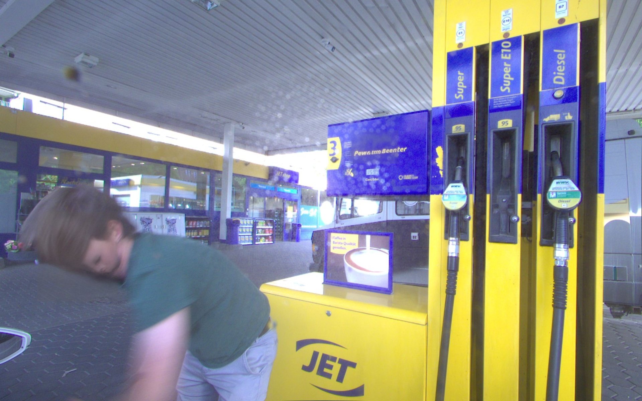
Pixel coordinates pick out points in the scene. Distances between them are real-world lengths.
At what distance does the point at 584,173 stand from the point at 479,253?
395cm

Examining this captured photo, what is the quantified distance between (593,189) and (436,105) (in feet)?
2.01

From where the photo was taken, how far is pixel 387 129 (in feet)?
4.35

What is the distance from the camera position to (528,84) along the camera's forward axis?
1228mm

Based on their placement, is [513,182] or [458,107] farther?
[513,182]

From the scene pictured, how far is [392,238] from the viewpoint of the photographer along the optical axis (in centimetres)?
557

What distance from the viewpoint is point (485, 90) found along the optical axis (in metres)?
1.12

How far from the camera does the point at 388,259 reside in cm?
556

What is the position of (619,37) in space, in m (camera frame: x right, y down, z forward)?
(1.02, -0.56, 1.13)

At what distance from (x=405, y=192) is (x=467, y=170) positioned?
23 cm

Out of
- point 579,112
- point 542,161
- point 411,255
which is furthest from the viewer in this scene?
point 411,255

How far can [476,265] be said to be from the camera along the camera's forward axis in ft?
15.7

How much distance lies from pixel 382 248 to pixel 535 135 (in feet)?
15.3

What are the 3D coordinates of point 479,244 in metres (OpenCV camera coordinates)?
(2.29, 0.53, 4.77)

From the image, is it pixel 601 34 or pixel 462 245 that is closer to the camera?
pixel 601 34

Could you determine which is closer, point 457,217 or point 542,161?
point 542,161

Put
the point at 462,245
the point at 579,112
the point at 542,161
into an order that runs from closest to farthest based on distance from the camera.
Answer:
the point at 542,161 → the point at 579,112 → the point at 462,245

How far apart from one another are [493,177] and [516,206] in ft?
0.40

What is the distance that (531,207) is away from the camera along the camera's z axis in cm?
101

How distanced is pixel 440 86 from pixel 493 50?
0.62ft

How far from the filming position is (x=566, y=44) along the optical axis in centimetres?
102

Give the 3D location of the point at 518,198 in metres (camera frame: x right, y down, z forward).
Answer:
(0.68, -0.03, 1.13)

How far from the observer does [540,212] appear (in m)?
1.13
